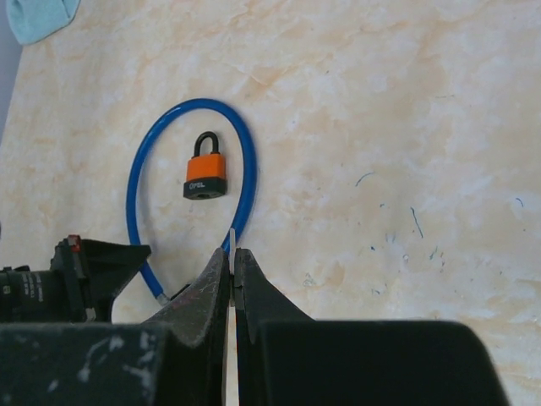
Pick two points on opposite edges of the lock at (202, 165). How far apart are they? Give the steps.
Actual size: about 4.0 cm
Edge pixels: (188, 165), (225, 165)
Size in the image = 225 - 188 = 37 px
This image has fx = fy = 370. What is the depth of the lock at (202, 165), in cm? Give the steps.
Distance from the camera = focal length * actual size / size in the image = 370 * 4.0 / 37 = 40.0 cm
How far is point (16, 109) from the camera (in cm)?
66.8
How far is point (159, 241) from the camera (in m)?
0.422
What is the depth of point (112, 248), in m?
0.380
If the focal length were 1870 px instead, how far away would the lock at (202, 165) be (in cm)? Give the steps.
Distance from the camera = focal length * actual size / size in the image = 1870 * 4.0 / 37 = 202.2 cm
